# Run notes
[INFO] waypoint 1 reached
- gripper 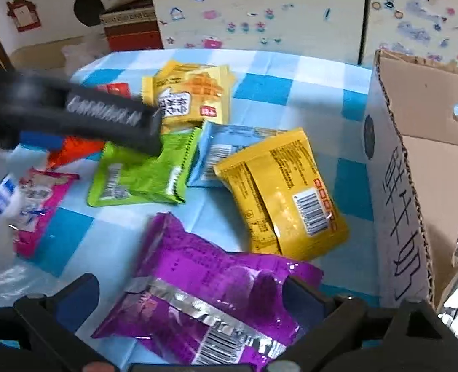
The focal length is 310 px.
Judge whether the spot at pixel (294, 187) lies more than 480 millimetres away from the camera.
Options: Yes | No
No
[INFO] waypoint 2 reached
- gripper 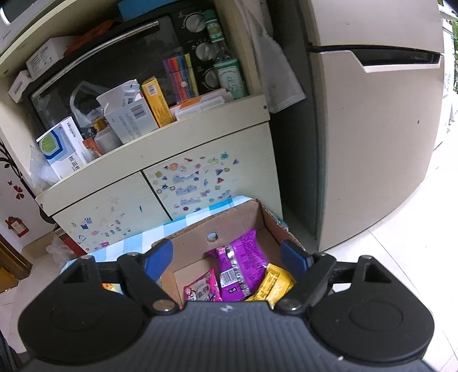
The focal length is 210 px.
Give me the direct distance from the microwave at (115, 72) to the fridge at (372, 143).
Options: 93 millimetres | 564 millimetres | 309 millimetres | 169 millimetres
564 millimetres
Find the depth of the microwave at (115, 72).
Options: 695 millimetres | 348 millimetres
348 millimetres
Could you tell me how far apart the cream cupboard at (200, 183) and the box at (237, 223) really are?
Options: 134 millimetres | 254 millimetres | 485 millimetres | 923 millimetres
134 millimetres
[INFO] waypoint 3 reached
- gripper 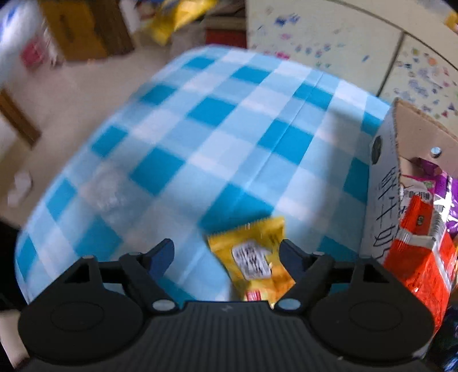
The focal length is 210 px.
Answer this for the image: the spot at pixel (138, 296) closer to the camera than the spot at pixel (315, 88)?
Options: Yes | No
Yes
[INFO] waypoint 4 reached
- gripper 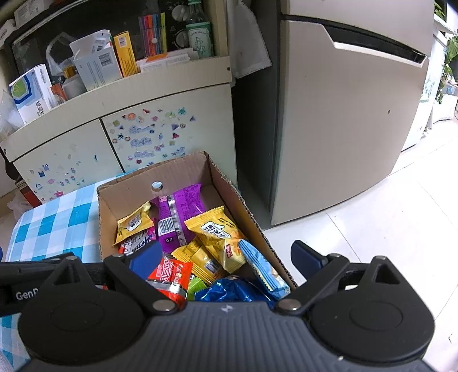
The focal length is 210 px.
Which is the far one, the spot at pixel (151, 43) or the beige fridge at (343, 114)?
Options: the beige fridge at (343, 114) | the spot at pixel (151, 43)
the beige fridge at (343, 114)
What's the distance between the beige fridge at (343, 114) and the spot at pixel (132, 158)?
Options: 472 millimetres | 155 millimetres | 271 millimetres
472 millimetres
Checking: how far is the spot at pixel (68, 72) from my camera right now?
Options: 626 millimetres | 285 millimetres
285 millimetres
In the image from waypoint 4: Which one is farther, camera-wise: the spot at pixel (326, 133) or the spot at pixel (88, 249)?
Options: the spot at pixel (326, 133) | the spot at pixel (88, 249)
the spot at pixel (326, 133)
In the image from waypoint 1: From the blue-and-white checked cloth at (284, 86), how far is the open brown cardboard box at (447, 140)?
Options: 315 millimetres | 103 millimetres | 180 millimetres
180 millimetres
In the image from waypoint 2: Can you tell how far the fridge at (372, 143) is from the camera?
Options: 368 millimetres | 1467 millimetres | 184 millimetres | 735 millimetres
368 millimetres
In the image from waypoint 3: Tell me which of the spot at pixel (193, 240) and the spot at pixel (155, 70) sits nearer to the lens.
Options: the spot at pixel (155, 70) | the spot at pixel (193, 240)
the spot at pixel (193, 240)
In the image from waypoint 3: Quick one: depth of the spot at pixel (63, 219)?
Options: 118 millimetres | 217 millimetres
217 millimetres
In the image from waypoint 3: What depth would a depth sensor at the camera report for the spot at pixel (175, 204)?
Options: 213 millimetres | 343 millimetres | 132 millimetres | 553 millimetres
213 millimetres
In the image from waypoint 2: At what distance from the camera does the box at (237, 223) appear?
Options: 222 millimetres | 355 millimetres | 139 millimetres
355 millimetres
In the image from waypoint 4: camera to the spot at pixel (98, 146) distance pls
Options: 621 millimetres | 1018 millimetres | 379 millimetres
379 millimetres
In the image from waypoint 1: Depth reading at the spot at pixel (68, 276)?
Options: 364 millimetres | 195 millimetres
195 millimetres
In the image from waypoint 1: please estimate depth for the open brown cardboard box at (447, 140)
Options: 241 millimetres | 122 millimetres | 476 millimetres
241 millimetres
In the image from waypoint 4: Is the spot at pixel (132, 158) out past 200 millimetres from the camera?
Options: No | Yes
Yes
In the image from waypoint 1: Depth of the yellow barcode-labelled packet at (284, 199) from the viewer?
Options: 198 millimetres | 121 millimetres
198 millimetres
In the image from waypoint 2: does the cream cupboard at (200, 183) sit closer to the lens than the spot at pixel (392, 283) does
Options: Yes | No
No
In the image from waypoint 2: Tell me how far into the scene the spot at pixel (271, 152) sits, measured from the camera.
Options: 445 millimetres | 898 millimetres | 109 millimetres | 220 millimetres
445 millimetres
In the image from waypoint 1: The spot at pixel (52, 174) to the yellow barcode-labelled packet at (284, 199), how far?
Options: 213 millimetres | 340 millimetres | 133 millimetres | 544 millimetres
213 millimetres
